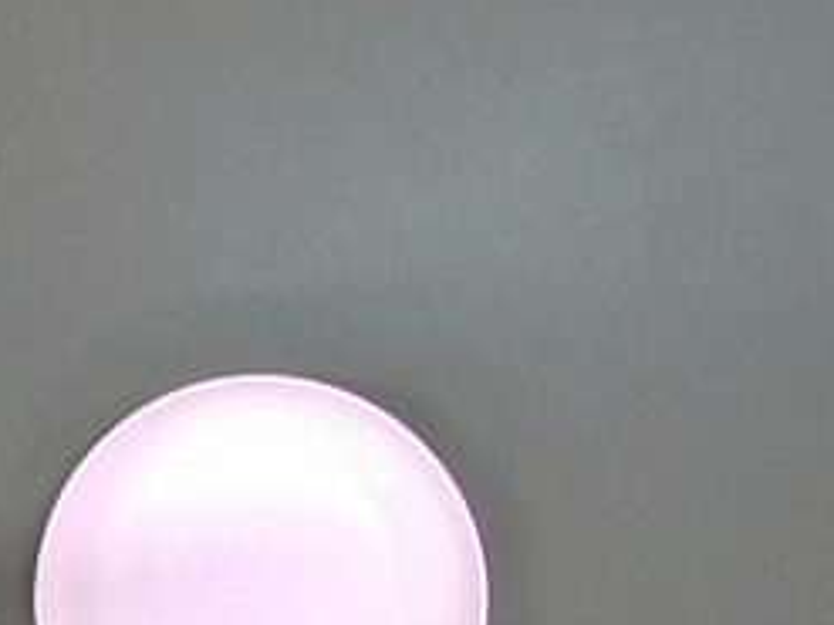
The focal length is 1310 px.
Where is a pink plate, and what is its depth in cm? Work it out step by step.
Position in the image: (261, 599)
Edges: (35, 599), (484, 599)
Size in the image = 484 - 35 = 449 px
True size: about 19.6 cm
Distance = focal length * true size / size in the image = 1310 * 19.6 / 449 = 57.2 cm
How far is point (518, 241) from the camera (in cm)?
58.6
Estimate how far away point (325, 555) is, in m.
0.582
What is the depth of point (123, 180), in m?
0.589
